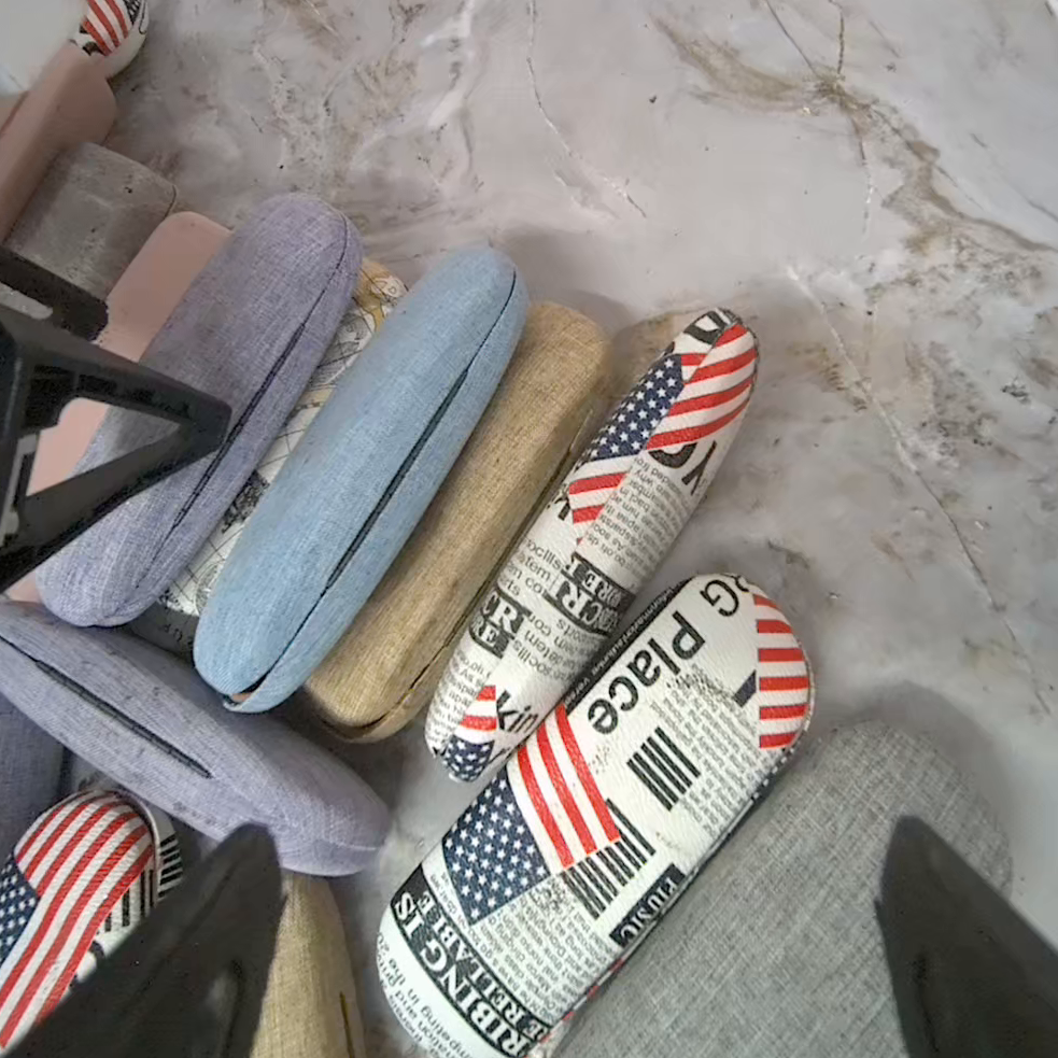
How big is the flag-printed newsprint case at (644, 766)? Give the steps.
True size ≈ 15.9 cm
Edges: (414, 1037), (778, 609)
Size in the image = √((778 - 414)² + (1037 - 609)²) = 562 px
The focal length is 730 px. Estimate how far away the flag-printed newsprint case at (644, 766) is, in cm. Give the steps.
Depth = focal length · true size / size in the image = 730 · 15.9 / 562 = 20.7 cm
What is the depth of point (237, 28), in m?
0.382
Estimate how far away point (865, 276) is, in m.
0.274
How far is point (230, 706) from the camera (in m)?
0.225
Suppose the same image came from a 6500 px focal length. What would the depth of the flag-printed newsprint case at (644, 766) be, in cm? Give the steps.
Depth = focal length · true size / size in the image = 6500 · 15.9 / 562 = 183.9 cm
